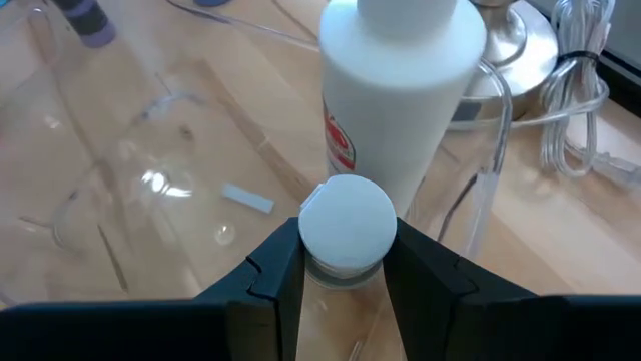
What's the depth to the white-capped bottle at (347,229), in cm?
About 9cm from the camera.
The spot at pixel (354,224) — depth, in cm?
9cm, roughly.
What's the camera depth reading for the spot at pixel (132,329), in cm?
The depth is 3cm.
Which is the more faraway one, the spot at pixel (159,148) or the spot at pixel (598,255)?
Probably the spot at pixel (159,148).
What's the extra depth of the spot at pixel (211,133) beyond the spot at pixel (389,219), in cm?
Just about 16cm.
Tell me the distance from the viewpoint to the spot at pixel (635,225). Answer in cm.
Roughly 20cm from the viewpoint.
